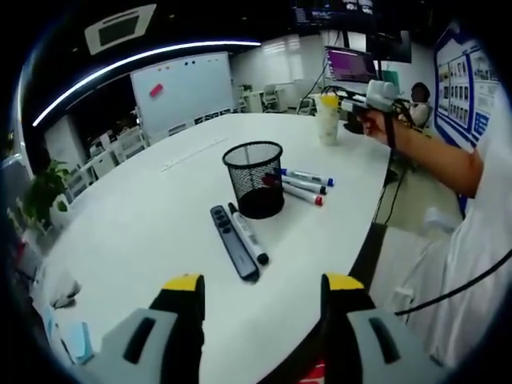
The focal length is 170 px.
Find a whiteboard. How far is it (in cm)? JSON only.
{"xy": [196, 90], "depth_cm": 115.6}
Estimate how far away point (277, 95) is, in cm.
432.8
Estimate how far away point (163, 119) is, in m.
1.082
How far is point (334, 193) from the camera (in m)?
0.292
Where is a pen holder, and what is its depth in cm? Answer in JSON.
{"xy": [266, 202], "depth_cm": 25.3}
